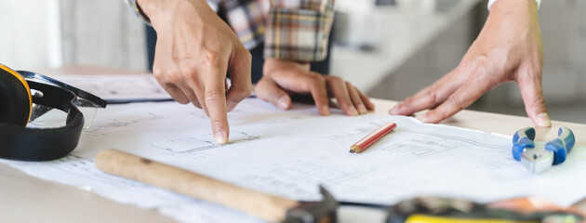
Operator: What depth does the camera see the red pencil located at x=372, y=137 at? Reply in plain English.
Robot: The red pencil located at x=372, y=137 sits about 100.4 cm away.
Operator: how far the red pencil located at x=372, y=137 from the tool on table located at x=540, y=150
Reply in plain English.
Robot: It's about 21.7 cm.
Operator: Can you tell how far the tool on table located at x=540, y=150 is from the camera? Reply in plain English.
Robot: Around 90.4 cm.
